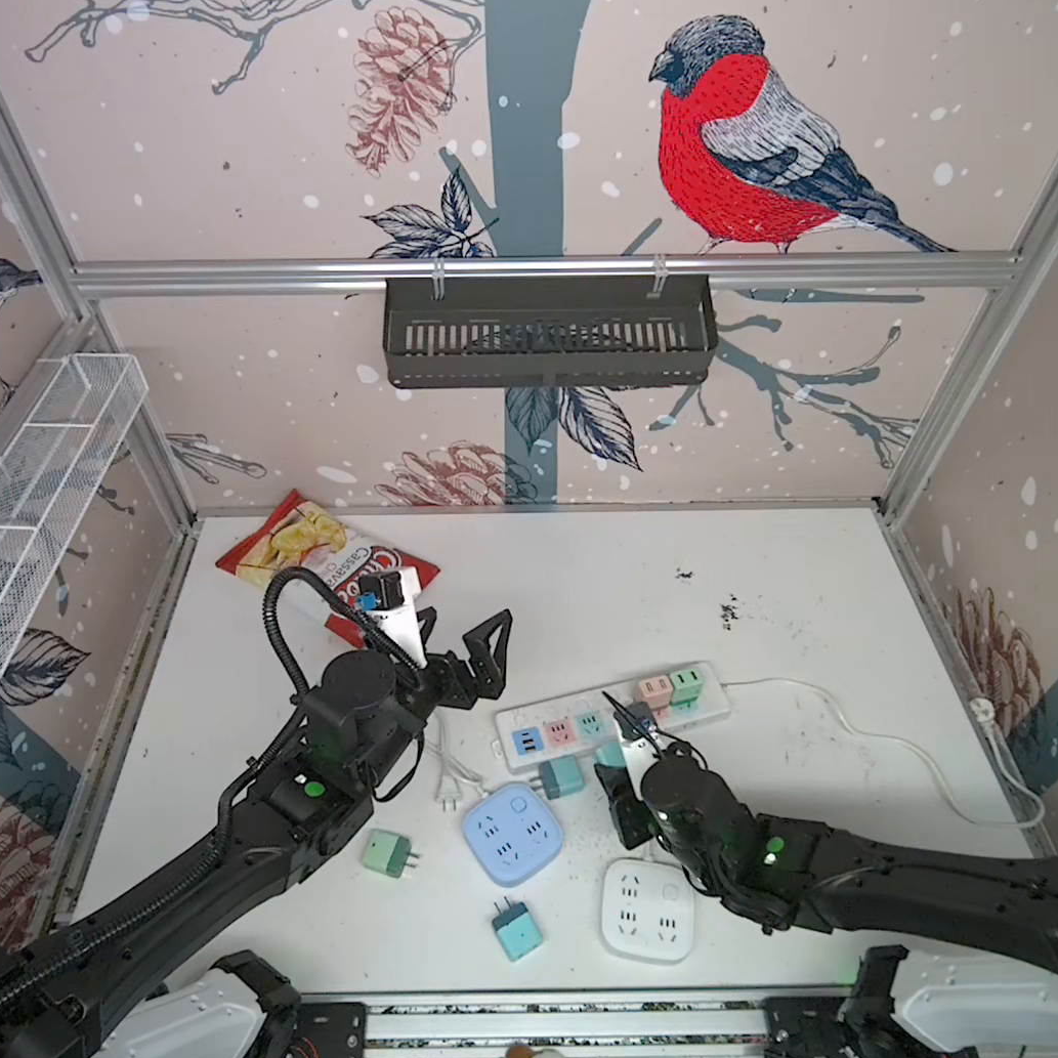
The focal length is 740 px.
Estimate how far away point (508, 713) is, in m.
0.965
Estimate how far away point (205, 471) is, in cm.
121.9
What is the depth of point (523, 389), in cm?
111.7
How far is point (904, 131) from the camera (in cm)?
84.5
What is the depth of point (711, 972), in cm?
79.7
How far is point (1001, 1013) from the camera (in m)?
0.546
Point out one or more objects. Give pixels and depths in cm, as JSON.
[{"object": "teal plug adapter front", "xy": [519, 935], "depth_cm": 79.8}, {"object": "blue square socket cube", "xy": [514, 834], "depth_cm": 86.3}, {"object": "white cable of blue cube", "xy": [442, 757], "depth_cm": 94.8}]
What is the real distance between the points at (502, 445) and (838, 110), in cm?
60.7
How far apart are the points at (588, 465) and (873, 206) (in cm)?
51.9
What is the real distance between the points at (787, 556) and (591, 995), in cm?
70.8
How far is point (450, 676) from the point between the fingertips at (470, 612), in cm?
10.9
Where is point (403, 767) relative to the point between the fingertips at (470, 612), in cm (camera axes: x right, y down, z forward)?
-5.6, 13.1, -10.5
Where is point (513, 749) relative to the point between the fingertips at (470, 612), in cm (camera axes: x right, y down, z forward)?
4.7, 17.9, 16.6
